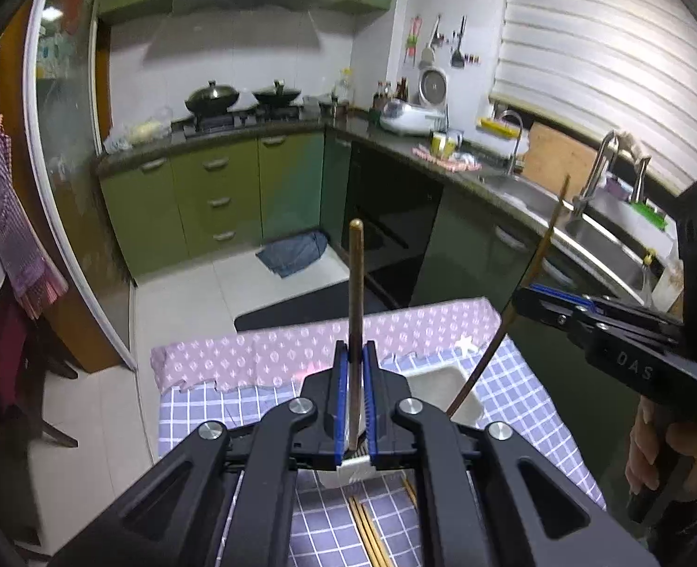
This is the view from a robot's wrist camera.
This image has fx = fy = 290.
Question: Checking: how far is the white utensil holder at [443, 384] from my camera right now? Use centimeters.
Answer: approx. 25cm

Question: which is nearer, the sink counter at [591, 235] or the blue checked cloth at [535, 422]
Answer: the blue checked cloth

Question: Measured from the camera, is point [377, 86] farther than point [247, 139]? (Y/N)
Answer: Y

Question: In this picture, how far from the camera is point [298, 36]? Use centimeters.
Answer: approx. 140cm

Question: Judging by depth only, is point [314, 447] nearer to the viewer than point [185, 413]? (Y/N)
Answer: Y

Question: Depth to point [152, 320], please. Use centimeters.
Answer: approx. 127cm

Question: Where along the depth axis is point [122, 199], counting from the camera? Use centimeters.
Answer: approx. 107cm

